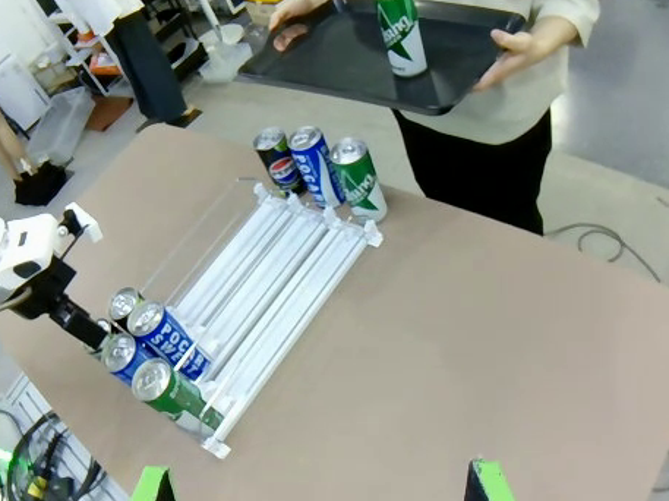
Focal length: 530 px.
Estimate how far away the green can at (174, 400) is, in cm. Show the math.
Physical size ≈ 4.6 cm
Edges: (164, 413), (190, 383)
Size in the image = √((190 - 164)² + (413 - 383)²) = 40 px
Distance = focal length × physical size / size in the image = 530 × 4.6 / 40 = 61.0 cm
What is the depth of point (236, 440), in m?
0.660
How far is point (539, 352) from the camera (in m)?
0.599
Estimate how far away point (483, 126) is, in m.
0.854
